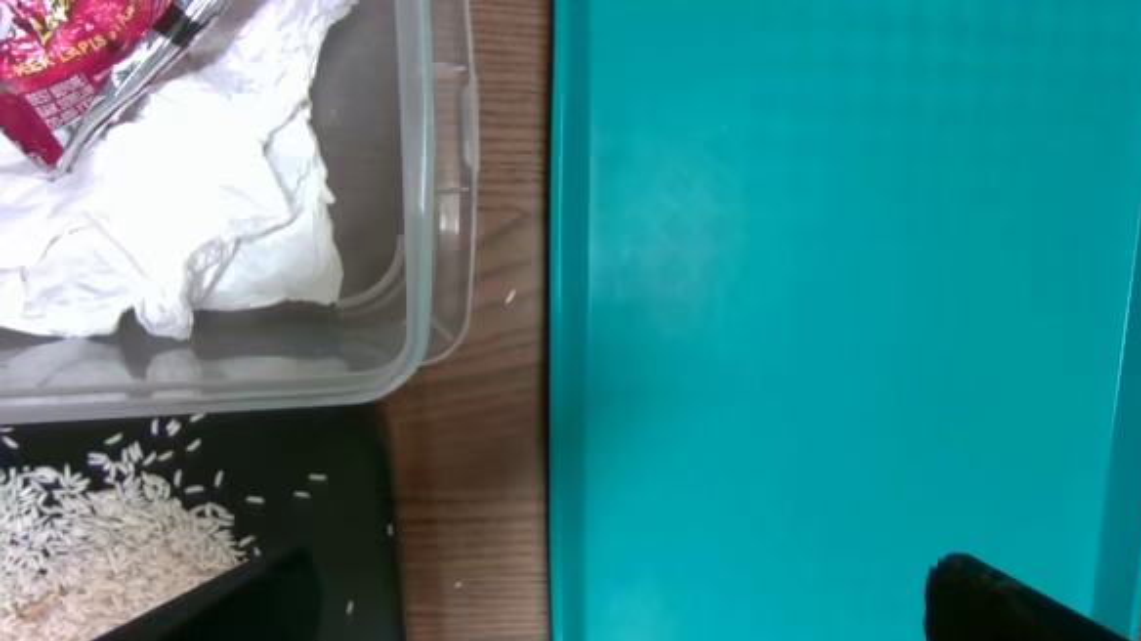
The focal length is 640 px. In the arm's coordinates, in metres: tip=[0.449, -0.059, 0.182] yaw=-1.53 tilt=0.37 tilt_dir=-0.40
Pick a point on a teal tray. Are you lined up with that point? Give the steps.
Teal tray: at (880, 182)
Spot straight below the gripper: (554, 381)
Gap right in the picture ≈ 0.146 m
Gap up in the picture ≈ 0.089 m
Picture right, in the arm's axes = (cos(yaw), sin(yaw)) = (cos(-1.53), sin(-1.53)) = (0.041, -0.999)
Picture up, in the arm's axes = (-sin(yaw), cos(yaw)) = (0.999, 0.041)
Move = gap right · picture right + gap up · picture up = 0.146 · (0.041, -0.999) + 0.089 · (0.999, 0.041) = (0.095, -0.142) m
New position = tip + move = (0.449, -0.059) + (0.095, -0.142) = (0.544, -0.201) m
Length of the move = √(0.095² + (-0.142)²) = 0.171 m
Lined up (within 0.02 m)? 0.171 ≥ 0.02, so no
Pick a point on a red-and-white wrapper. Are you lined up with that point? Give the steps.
Red-and-white wrapper: at (88, 49)
Spot straight below the gripper: (554, 381)
Gap right in the picture ≈ -0.153 m
Gap up in the picture ≈ 0.117 m
Picture right, in the arm's axes = (cos(yaw), sin(yaw)) = (cos(-1.53), sin(-1.53)) = (0.041, -0.999)
Picture up, in the arm's axes = (-sin(yaw), cos(yaw)) = (0.999, 0.041)
Move = gap right · picture right + gap up · picture up = -0.153 · (0.041, -0.999) + 0.117 · (0.999, 0.041) = (0.111, 0.158) m
New position = tip + move = (0.449, -0.059) + (0.111, 0.158) = (0.560, 0.099) m
Length of the move = √(0.111² + 0.158²) = 0.193 m
Lined up (within 0.02 m)? 0.193 ≥ 0.02, so no
